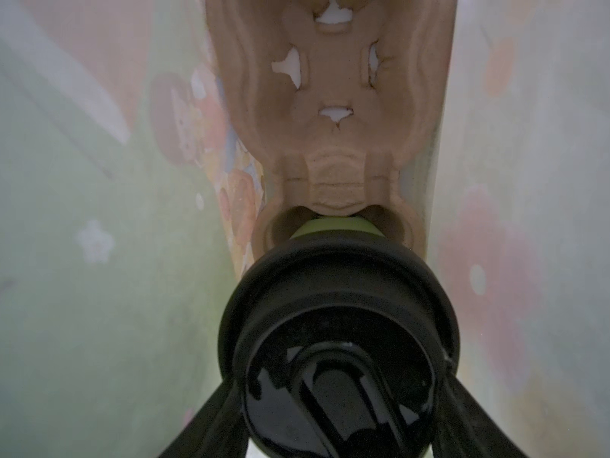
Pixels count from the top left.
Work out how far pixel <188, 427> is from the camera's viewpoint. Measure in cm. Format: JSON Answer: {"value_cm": 6.4}
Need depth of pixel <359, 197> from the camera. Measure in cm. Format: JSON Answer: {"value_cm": 13.4}
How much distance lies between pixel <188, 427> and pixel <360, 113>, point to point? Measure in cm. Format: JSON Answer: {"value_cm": 14.6}
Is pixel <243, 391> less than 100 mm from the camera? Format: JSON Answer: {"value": true}
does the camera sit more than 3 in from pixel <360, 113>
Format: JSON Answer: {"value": true}
